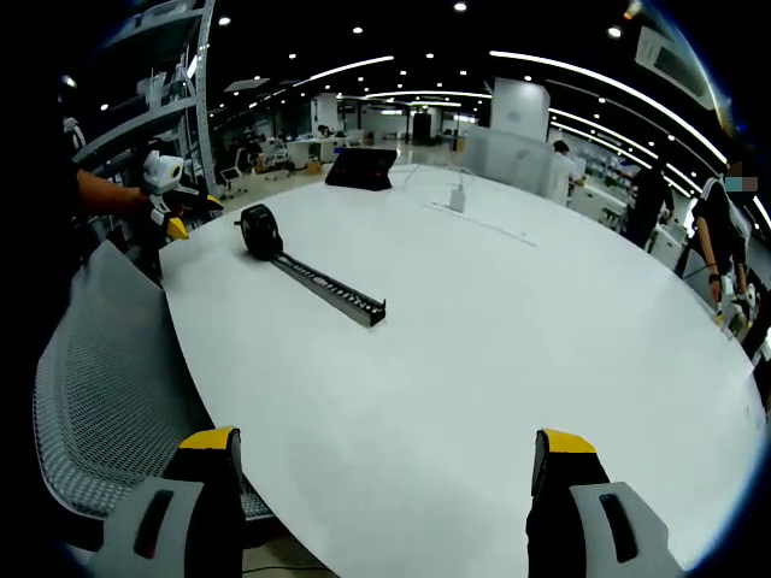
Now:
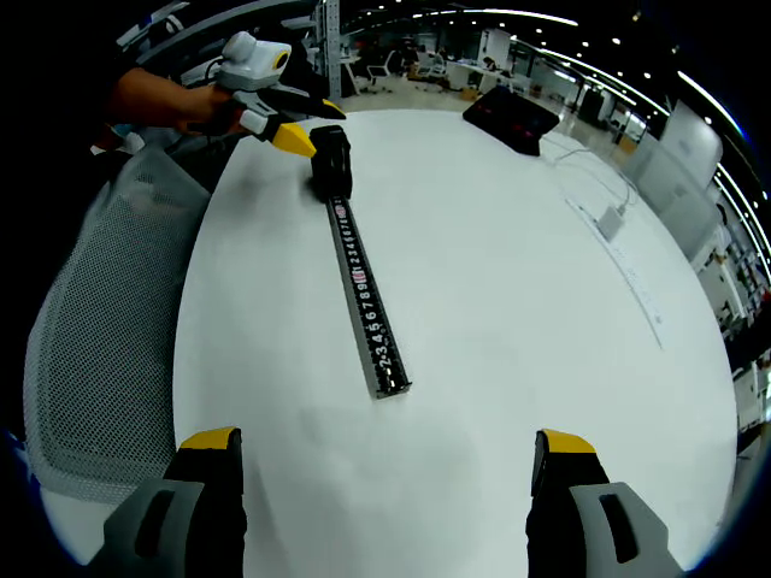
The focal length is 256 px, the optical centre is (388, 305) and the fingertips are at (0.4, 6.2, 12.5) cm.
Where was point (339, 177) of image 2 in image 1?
[271, 242]
